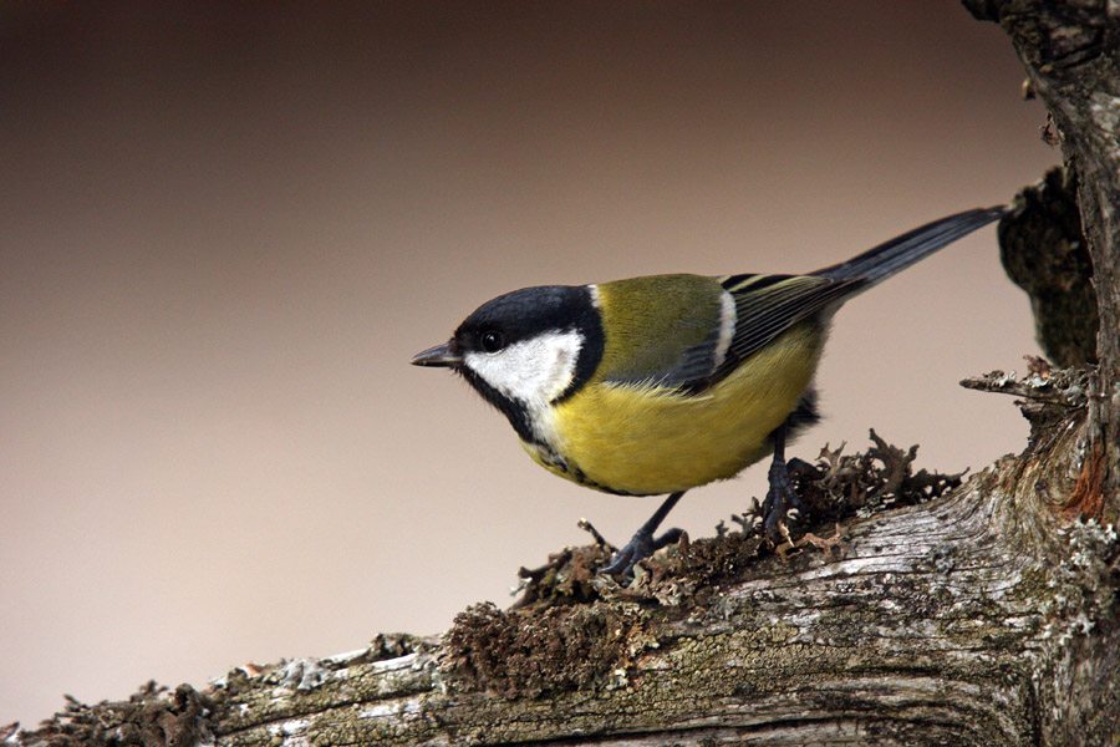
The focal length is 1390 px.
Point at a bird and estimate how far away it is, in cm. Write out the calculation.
Pixel: (670, 375)
Edge pixels: (421, 365), (1008, 211)
Apparent size = √((1008 - 421)² + (365 - 211)²) = 607 px
Real size ≈ 13.7 cm
Depth = focal length × real size / apparent size = 1390 × 13.7 / 607 = 31.4 cm
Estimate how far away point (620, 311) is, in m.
0.326
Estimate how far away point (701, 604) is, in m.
0.273
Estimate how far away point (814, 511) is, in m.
0.283
